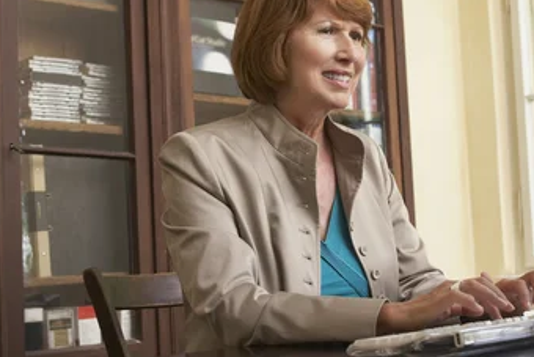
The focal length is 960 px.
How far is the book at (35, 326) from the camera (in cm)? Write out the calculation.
Opposite edges: (33, 307), (35, 350)
Actual size ≈ 10.0 cm
Apparent size = √((35 - 33)² + (350 - 307)²) = 43 px
Depth = focal length × actual size / apparent size = 960 × 10.0 / 43 = 223.3 cm
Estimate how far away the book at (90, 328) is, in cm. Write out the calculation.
Opposite edges: (86, 306), (90, 345)
Actual size ≈ 9.8 cm
Apparent size = √((90 - 86)² + (345 - 306)²) = 39 px
Depth = focal length × actual size / apparent size = 960 × 9.8 / 39 = 241.2 cm
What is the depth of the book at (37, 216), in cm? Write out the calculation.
Opposite edges: (34, 154), (38, 278)
Actual size ≈ 29.2 cm
Apparent size = √((38 - 34)² + (278 - 154)²) = 124 px
Depth = focal length × actual size / apparent size = 960 × 29.2 / 124 = 226.1 cm
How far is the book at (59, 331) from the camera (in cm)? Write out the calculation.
Opposite edges: (60, 308), (60, 348)
Actual size ≈ 9.6 cm
Apparent size = 348 - 308 = 40 px
Depth = focal length × actual size / apparent size = 960 × 9.6 / 40 = 230.4 cm
